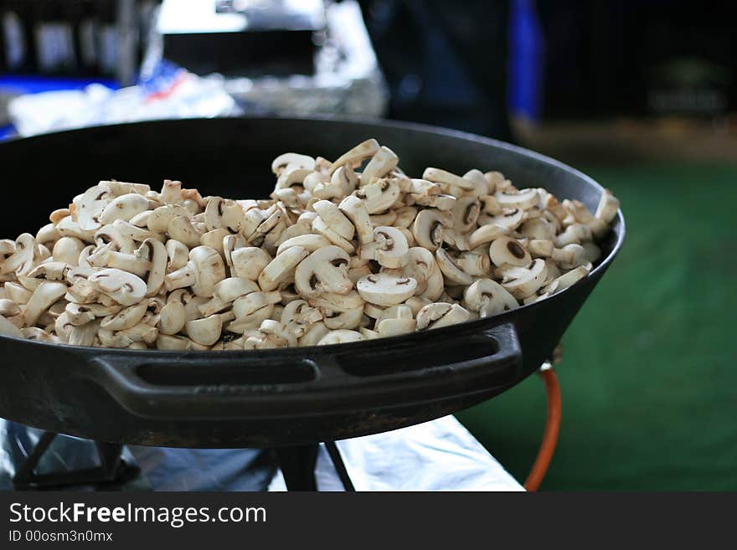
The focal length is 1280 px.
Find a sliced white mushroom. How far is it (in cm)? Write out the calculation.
Location: (198, 272)
Opposite edges: (167, 289), (222, 259)
Size in pixels = sqrt((222 - 167)^2 + (289 - 259)^2) = 63 px
Actual size: about 4.4 cm
Distance = focal length * actual size / size in pixels = 1280 * 4.4 / 63 = 89.4 cm
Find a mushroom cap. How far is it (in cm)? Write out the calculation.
Location: (386, 288)
Opposite edges: (357, 288), (416, 288)
Size in pixels = 416 - 357 = 59 px
Actual size: about 4.2 cm
Distance = focal length * actual size / size in pixels = 1280 * 4.2 / 59 = 91.1 cm
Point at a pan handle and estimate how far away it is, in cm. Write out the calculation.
Location: (315, 377)
Opposite edges: (107, 390), (519, 363)
Size in pixels = sqrt((519 - 107)^2 + (390 - 363)^2) = 413 px
Actual size: about 25.2 cm
Distance = focal length * actual size / size in pixels = 1280 * 25.2 / 413 = 78.1 cm
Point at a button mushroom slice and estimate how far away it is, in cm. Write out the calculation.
Location: (228, 294)
Opposite edges: (200, 311), (251, 280)
Size in pixels = sqrt((251 - 200)^2 + (311 - 280)^2) = 60 px
Actual size: about 4.2 cm
Distance = focal length * actual size / size in pixels = 1280 * 4.2 / 60 = 89.6 cm
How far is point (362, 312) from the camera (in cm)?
91.0
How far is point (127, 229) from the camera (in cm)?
92.8
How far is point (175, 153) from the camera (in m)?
1.237
